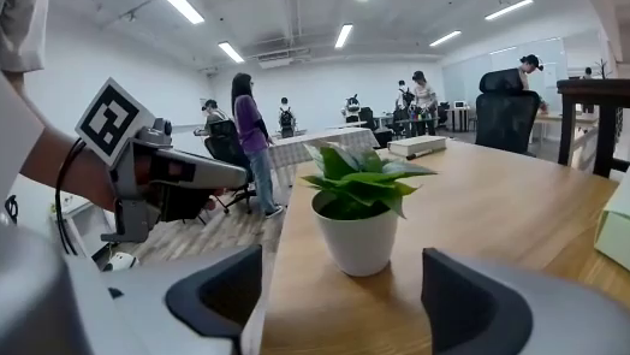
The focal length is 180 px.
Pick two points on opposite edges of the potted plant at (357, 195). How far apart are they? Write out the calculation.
Physical size ≈ 14.2 cm
Opposite edges: (336, 261), (373, 150)
Size in pixels = √((373 − 336)² + (261 − 150)²) = 117 px
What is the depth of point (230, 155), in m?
1.943
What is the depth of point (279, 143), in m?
2.024
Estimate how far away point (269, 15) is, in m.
3.092
